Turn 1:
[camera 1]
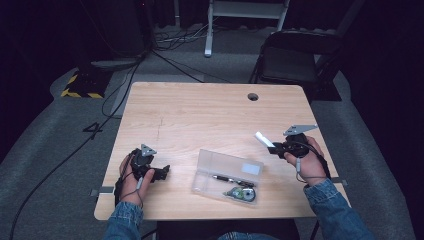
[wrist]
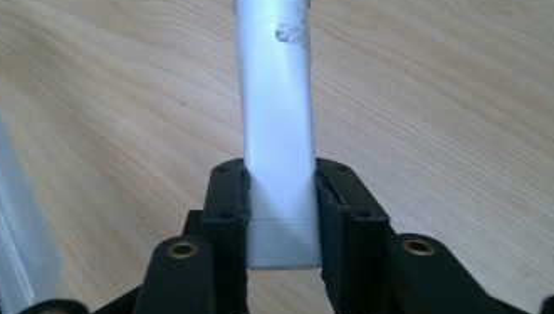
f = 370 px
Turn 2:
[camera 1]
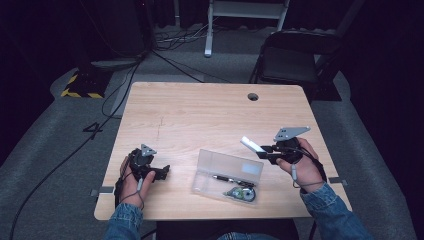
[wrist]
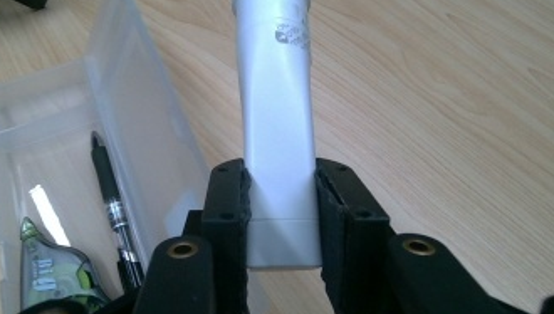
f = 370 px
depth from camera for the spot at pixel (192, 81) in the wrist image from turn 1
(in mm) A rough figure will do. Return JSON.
{"result_mm": 218}
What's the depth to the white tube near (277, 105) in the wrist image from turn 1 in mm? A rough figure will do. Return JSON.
{"result_mm": 103}
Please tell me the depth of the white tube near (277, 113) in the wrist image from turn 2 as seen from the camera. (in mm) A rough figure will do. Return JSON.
{"result_mm": 105}
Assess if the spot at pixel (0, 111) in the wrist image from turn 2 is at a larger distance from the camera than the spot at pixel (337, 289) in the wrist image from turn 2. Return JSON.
{"result": true}
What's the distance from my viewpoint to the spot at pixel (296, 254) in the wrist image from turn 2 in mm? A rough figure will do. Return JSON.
{"result_mm": 90}
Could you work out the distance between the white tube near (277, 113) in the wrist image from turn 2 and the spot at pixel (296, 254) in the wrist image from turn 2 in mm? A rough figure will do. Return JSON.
{"result_mm": 39}
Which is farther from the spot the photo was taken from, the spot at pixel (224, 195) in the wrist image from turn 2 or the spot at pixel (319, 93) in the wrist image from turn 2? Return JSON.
{"result": "spot at pixel (319, 93) in the wrist image from turn 2"}
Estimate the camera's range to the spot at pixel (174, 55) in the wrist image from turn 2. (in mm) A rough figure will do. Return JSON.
{"result_mm": 278}
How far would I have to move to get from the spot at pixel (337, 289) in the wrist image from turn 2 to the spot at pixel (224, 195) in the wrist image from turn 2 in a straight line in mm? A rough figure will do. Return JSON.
{"result_mm": 32}
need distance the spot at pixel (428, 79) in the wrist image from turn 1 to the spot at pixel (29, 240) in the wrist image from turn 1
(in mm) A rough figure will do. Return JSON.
{"result_mm": 234}
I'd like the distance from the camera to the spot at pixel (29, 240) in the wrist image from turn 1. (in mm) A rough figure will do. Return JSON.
{"result_mm": 172}
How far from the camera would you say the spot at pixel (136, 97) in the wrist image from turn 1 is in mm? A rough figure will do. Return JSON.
{"result_mm": 212}
